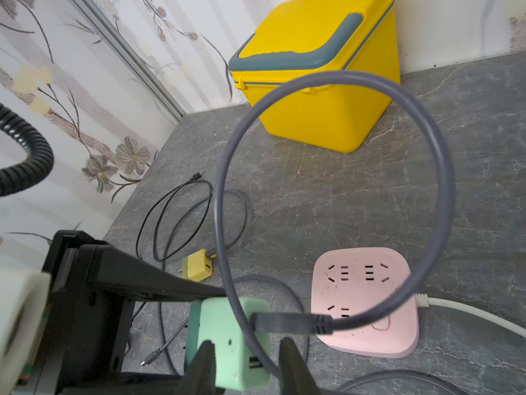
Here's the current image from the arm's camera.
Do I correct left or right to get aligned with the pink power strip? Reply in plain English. For the pink power strip, it's right.
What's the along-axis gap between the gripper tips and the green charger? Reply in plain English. Looks like 0.011 m.
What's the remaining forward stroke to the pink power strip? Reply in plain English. 0.150 m more.
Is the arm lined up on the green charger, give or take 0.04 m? yes
